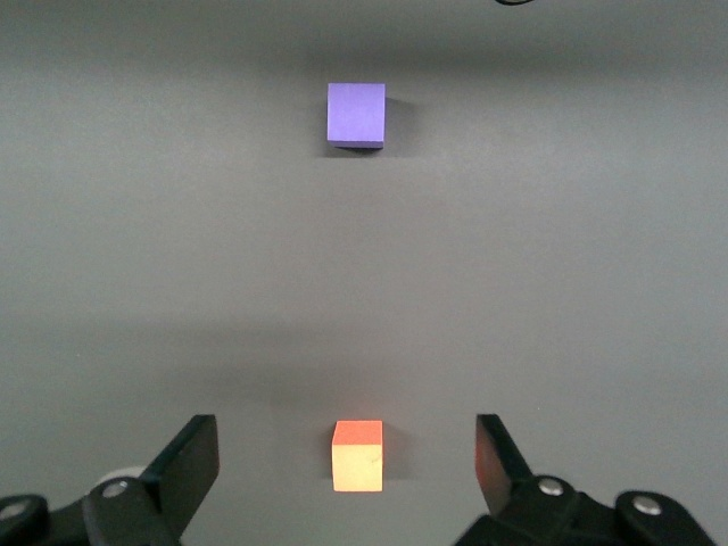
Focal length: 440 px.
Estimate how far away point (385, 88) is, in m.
0.467
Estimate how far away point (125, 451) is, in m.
0.610
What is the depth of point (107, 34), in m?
0.518
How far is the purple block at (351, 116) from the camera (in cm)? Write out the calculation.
Physical size ~ 6.0 cm
Edge pixels: (328, 116), (383, 116)
Size in the image = 383 - 328 = 55 px
Depth = focal length * physical size / size in the image = 440 * 6.0 / 55 = 48.0 cm
